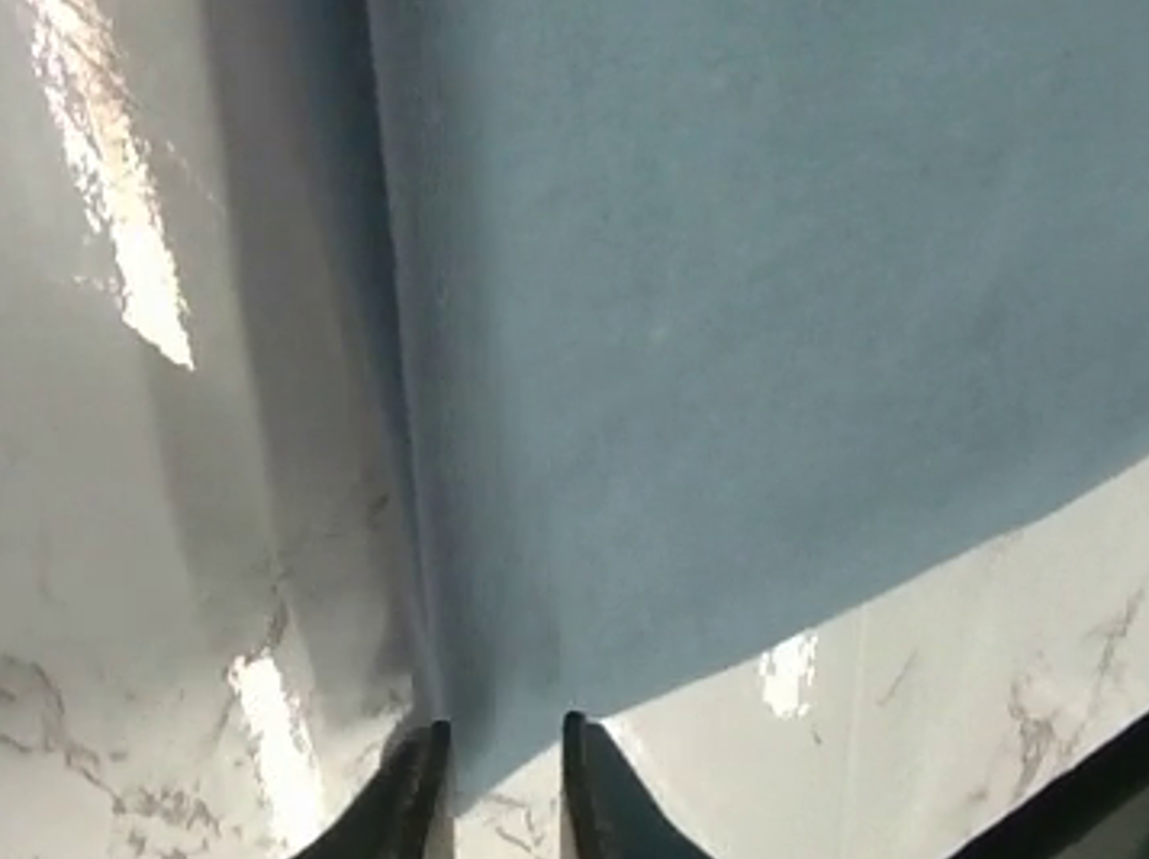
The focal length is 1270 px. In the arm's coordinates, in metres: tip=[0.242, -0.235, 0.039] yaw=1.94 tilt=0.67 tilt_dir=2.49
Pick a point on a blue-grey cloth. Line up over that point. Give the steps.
Blue-grey cloth: pixel (864, 168)
Spot straight below the gripper: (371, 630)
Offset right in the picture ≈ 0.077 m
Offset up in the picture ≈ 0.053 m
Picture right, in the arm's axes = (cos(yaw), sin(yaw)) = (cos(1.94), sin(1.94)) = (-0.361, 0.933)
Picture up, in the arm's axes = (-sin(yaw), cos(yaw)) = (-0.933, -0.361)
Move = offset right * picture right + offset up * picture up = 0.077 * (-0.361, 0.933) + 0.053 * (-0.933, -0.361) = (-0.077, 0.053) m
New position = tip + move = (0.242, -0.235) + (-0.077, 0.053) = (0.165, -0.182) m
Distance to move = sqrt((-0.077)^2 + 0.053^2) = 0.093 m
Lined up before the move (within 0.02 m)? 0.093 >= 0.02, so no
